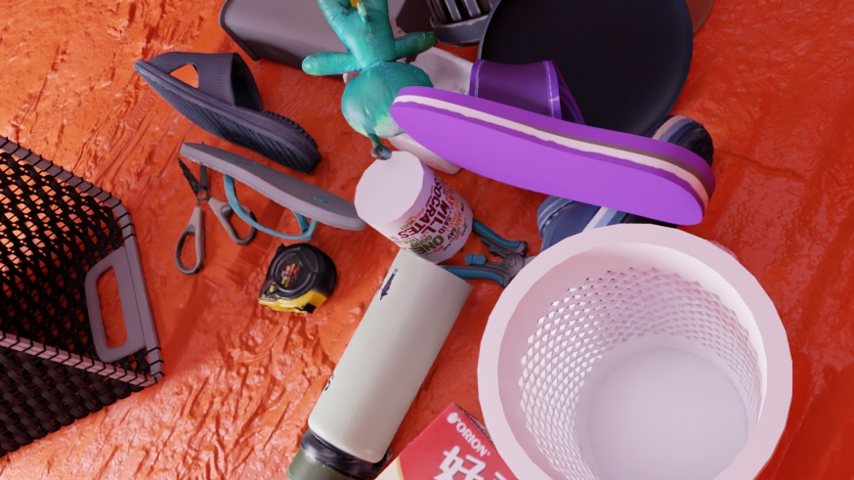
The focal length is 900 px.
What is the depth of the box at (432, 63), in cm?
88.8
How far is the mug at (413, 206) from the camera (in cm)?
84.8
